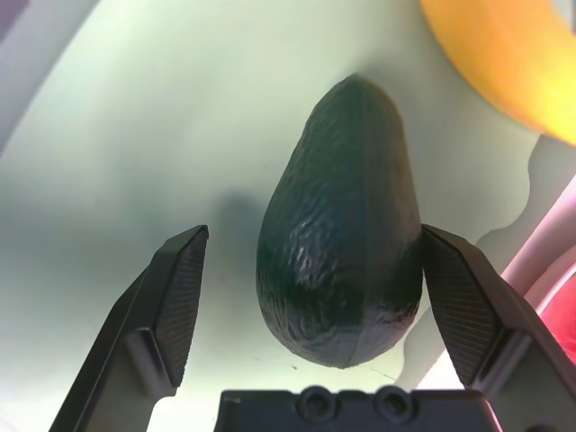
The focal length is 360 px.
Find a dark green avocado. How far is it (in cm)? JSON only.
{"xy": [338, 265], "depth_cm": 9.1}
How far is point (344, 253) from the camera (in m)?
0.09
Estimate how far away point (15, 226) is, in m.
0.14
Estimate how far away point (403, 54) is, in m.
0.15
